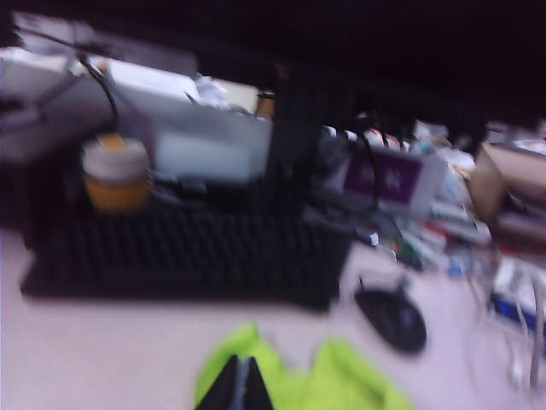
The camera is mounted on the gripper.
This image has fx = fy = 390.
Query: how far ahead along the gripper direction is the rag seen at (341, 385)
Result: I'd say 17.0 cm.
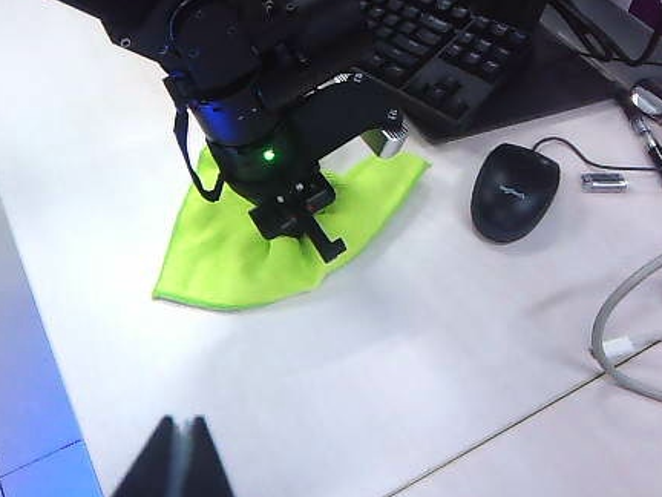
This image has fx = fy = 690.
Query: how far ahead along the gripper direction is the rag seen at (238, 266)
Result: I'd say 35.2 cm.
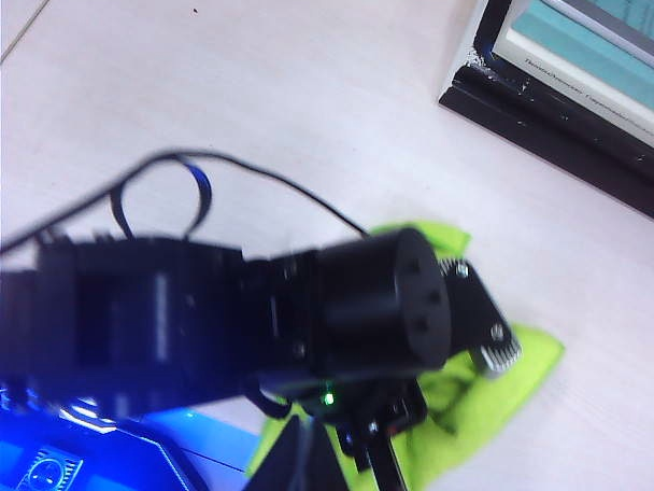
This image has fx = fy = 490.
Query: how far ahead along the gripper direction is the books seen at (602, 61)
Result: I'd say 36.1 cm.
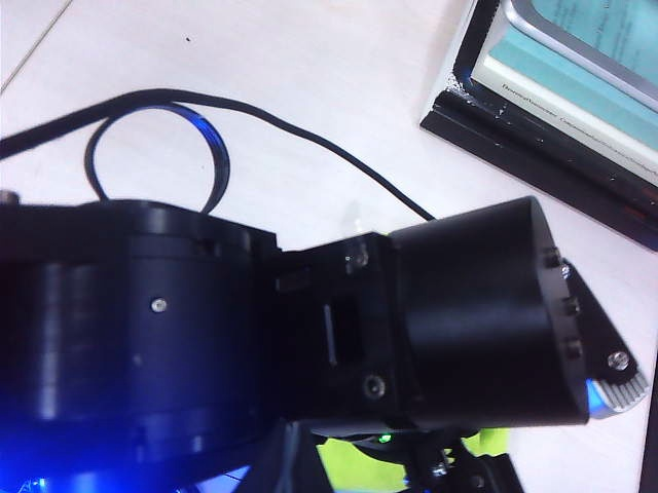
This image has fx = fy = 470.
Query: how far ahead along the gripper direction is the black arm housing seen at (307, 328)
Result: I'd say 2.7 cm.
